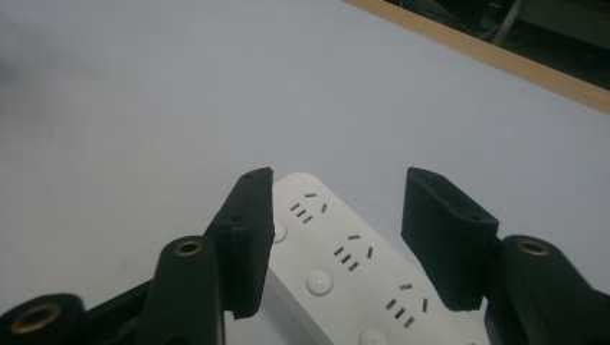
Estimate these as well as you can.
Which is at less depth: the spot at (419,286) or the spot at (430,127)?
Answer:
the spot at (419,286)
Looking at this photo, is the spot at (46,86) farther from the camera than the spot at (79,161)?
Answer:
yes
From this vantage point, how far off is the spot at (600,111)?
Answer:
14.2 inches
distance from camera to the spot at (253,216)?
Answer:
3.0 inches
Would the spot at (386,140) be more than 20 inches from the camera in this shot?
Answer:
no
